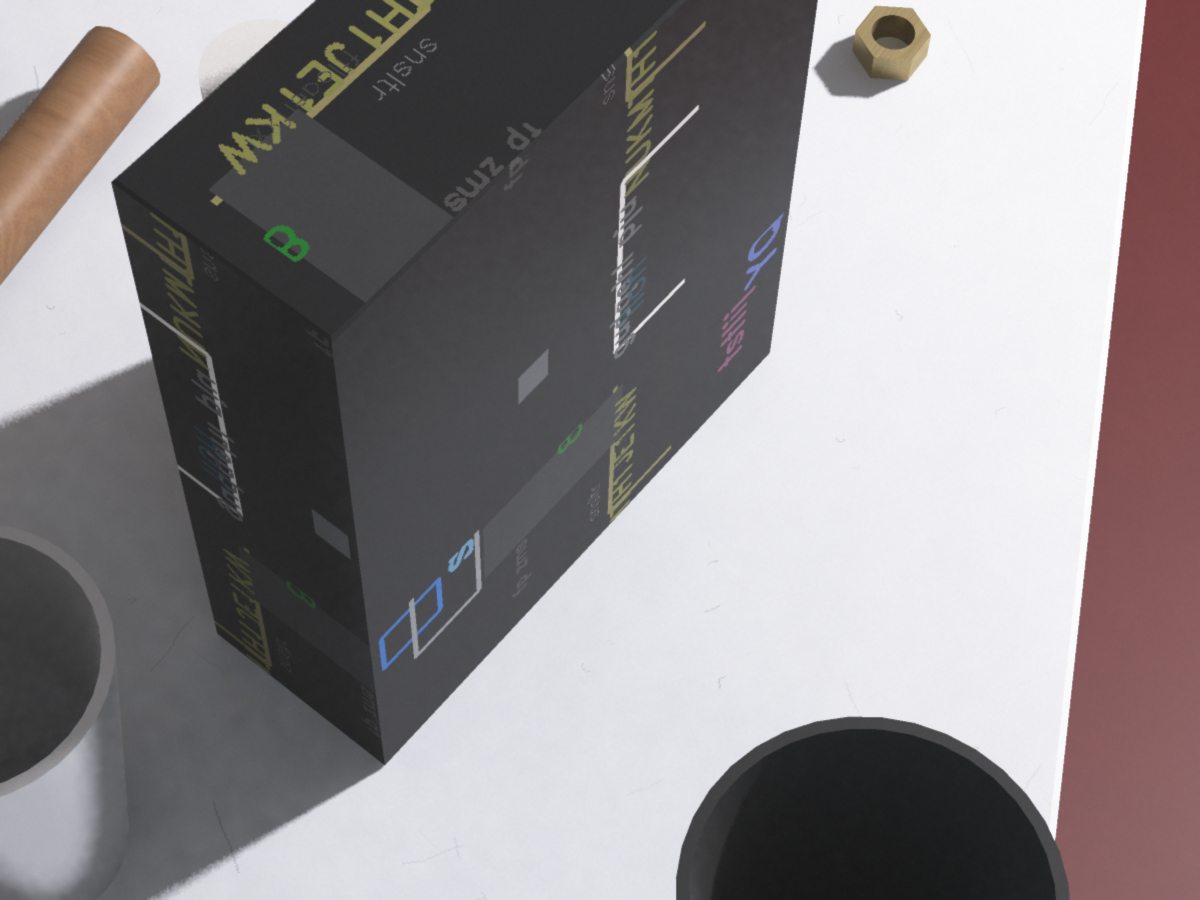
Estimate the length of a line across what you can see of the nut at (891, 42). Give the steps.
Actual size ≈ 2.2 cm
Endpoints: (854, 40), (928, 45)
Size in pixels = sqrt((928 - 854)^2 + (45 - 40)^2) = 74 px
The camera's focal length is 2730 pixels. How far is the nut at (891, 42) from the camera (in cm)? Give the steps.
Depth = focal length * actual size / size in pixels = 2730 * 2.2 / 74 = 81.2 cm
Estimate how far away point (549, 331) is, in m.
0.605
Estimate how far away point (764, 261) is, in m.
0.701
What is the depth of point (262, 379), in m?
0.554
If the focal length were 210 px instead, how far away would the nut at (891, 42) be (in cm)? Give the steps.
Depth = focal length * actual size / size in pixels = 210 * 2.2 / 74 = 6.2 cm
